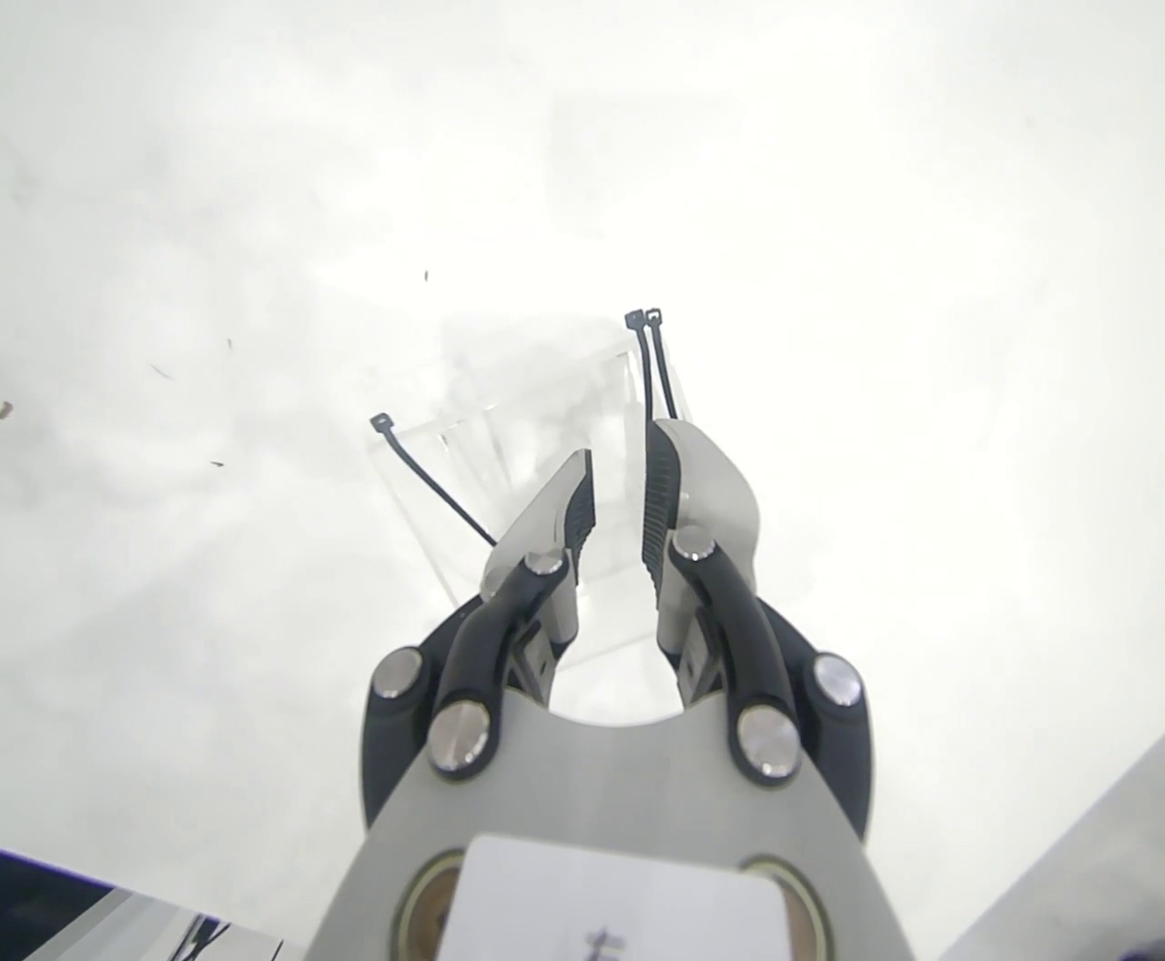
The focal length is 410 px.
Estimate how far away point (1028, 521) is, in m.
0.178
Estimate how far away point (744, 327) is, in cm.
15.8
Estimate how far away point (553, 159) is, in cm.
14.3
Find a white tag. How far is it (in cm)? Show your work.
Pixel: (528, 899)
Endpoints: (454, 897), (782, 897)
Apparent size = 782 - 454 = 328 px
True size ~ 3.6 cm
Distance = focal length * true size / apparent size = 410 * 3.6 / 328 = 4.5 cm
